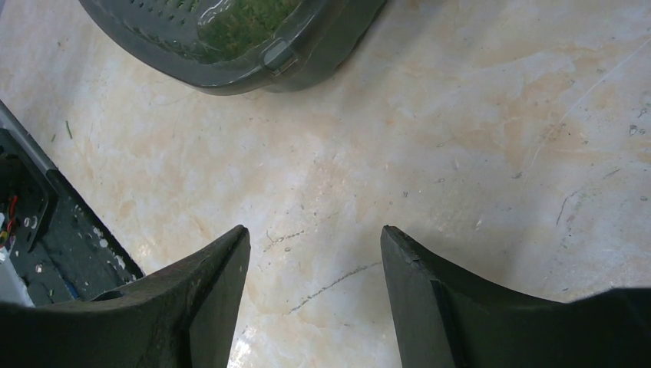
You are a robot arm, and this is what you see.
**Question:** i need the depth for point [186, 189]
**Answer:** It's about 9.8 inches away.

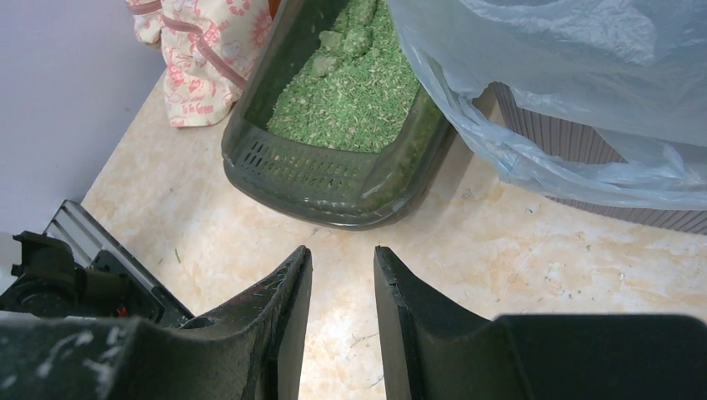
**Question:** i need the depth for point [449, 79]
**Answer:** It's about 7.6 inches away.

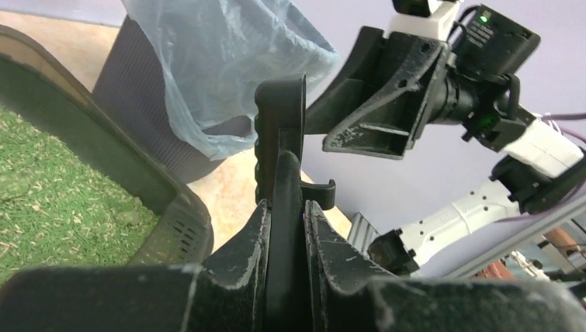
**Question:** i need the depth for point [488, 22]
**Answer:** It's about 12.0 inches away.

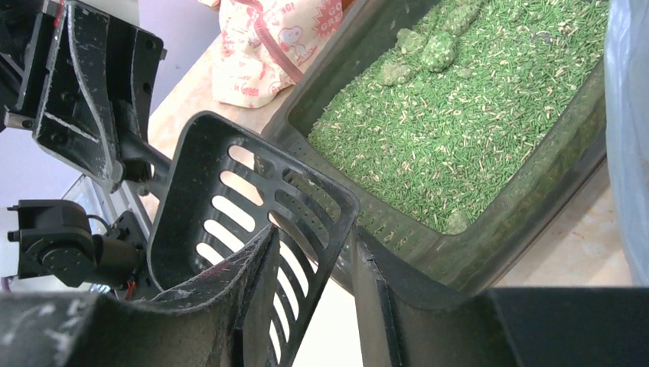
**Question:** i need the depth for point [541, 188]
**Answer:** It's about 8.0 inches away.

